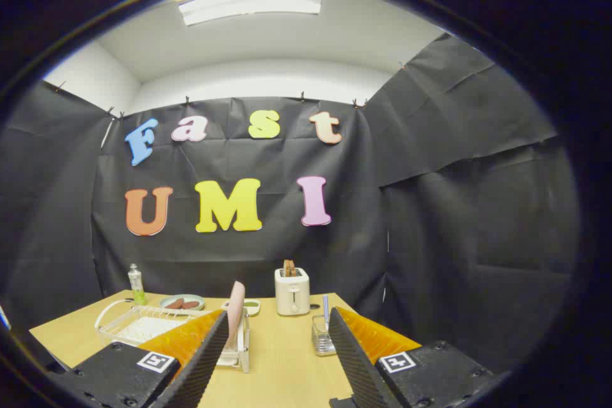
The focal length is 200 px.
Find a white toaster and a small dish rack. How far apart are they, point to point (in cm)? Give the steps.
White toaster: at (293, 290), depth ≈ 68.8 cm
Small dish rack: at (242, 350), depth ≈ 34.6 cm
Offset in the image plane ≈ 13.0 cm
Depth offset = 68.8 - 34.6 = 34.2 cm
Distance = √(offset in the image plane² + depth offset²) = √(13.0² + 34.2²) = 36.6 cm
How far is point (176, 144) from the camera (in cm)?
97.6
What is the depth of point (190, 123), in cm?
98.6
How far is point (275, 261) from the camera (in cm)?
104.3
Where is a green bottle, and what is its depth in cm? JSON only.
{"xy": [137, 285], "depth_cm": 66.8}
